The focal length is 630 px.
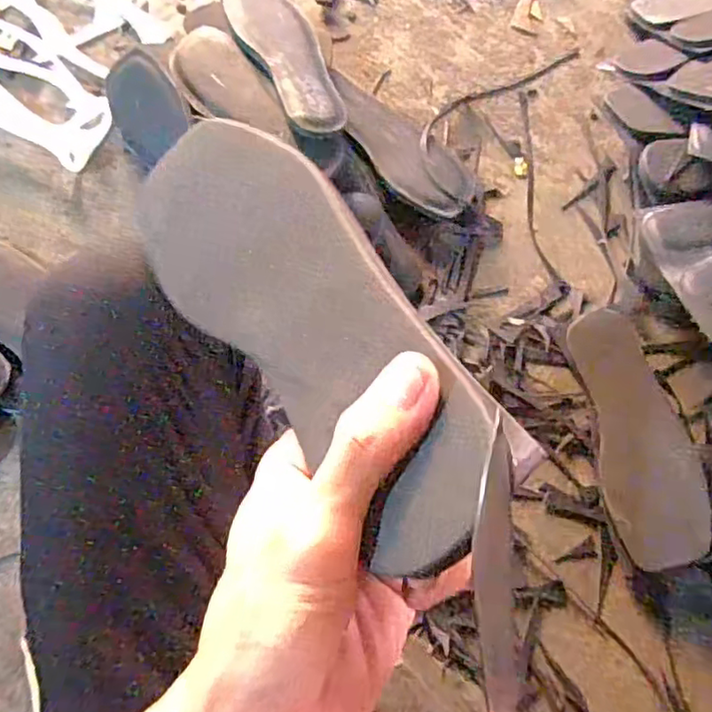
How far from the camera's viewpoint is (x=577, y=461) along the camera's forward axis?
66.1 centimetres

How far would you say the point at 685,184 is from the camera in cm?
67.6

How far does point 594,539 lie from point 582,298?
253 millimetres

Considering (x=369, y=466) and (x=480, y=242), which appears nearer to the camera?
(x=369, y=466)

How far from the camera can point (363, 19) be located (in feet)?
2.569

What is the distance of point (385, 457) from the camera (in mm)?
202

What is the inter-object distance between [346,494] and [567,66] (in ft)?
2.435

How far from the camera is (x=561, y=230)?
72.5cm

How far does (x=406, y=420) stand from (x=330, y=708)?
10.3 centimetres

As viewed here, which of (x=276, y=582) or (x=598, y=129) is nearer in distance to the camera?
(x=276, y=582)

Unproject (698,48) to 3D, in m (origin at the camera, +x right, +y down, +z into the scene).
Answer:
(0.406, -0.365, 0.731)

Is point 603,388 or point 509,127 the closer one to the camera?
point 603,388

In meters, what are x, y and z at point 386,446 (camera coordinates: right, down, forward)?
(0.009, 0.028, 0.201)

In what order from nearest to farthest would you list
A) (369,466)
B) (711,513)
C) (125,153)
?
(369,466) < (711,513) < (125,153)

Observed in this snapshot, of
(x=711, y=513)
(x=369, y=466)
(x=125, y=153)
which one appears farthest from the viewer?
(x=125, y=153)

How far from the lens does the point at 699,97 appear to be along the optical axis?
67.1 cm

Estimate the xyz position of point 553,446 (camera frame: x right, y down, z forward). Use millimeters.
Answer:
(204, 92, 660)

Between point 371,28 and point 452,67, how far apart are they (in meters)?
0.115

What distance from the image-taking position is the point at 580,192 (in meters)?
0.735

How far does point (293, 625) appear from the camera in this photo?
0.649ft

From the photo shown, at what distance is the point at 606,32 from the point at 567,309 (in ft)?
1.226

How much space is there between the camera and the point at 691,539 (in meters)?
0.648

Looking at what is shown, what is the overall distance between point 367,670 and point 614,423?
1.713ft
